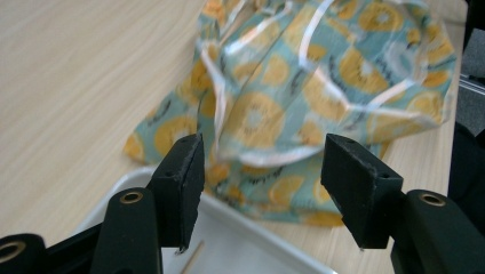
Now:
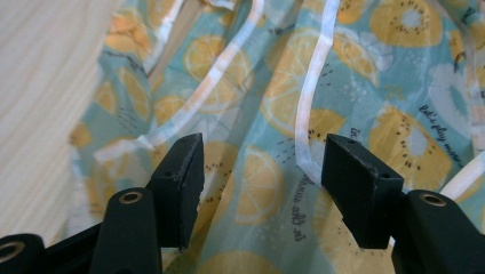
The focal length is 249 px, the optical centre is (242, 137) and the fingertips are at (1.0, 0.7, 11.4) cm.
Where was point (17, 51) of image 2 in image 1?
[142, 24]
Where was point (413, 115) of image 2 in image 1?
[372, 62]
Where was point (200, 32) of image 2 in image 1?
[251, 23]
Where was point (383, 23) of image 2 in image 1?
[366, 20]
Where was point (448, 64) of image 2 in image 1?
[402, 43]
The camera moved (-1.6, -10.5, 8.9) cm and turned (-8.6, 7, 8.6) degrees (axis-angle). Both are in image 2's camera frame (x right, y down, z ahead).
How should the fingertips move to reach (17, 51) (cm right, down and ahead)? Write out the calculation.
In image 1: (142, 24)
Lens distortion: small
Without the rotation = (142, 24) rotated by (8.6, -7, -8.6) degrees = (72, -13)
Parallax in y = -13 - 51 = -64 px
Pixels from centre = -13 - 137 = -150 px
Depth = (focal length × move down - pixels from centre × move ahead) / parallax = (249 × (-10.5) - (-150) × 8.9) / (-64) = (-2614.5 - (-1335)) / (-64) = -1279.5 / (-64) = 20.0 cm
Right of the camera = (x - centre x) × depth / focal length = (17 - 242) × 20.0 / 249 = -18.1 cm
Down from the camera = (y - centre y) × depth / focal length = (51 - 137) × 20.0 / 249 = -6.9 cm
From the fingertips = (right, down, depth) - fingertips = (-18.1, -6.9, 20.0) - (1.0, 0.7, 11.4) = (-19.1, -7.6, 8.6) cm
Would closing now pinch that exact spot? no
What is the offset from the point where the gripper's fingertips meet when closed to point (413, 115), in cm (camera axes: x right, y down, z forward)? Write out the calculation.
In image 1: (372, 62)
Lens distortion: small
Without the rotation = (372, 62) rotated by (8.6, -7, -8.6) degrees = (327, 7)
Parallax in y = 7 - 115 = -108 px
Pixels from centre = 7 - 137 = -130 px
Depth = (focal length × move down - pixels from centre × move ahead) / parallax = (249 × (-10.5) - (-130) × 8.9) / (-108) = (-2614.5 - (-1157)) / (-108) = -1457.5 / (-108) = 13.5 cm
Right of the camera = (x - centre x) × depth / focal length = (413 - 242) × 13.5 / 249 = 9.3 cm
Down from the camera = (y - centre y) × depth / focal length = (115 - 137) × 13.5 / 249 = -1.2 cm
From the fingertips = (right, down, depth) - fingertips = (9.3, -1.2, 13.5) - (1.0, 0.7, 11.4) = (8.3, -1.9, 2.1) cm
Would closing now pinch that exact spot? no
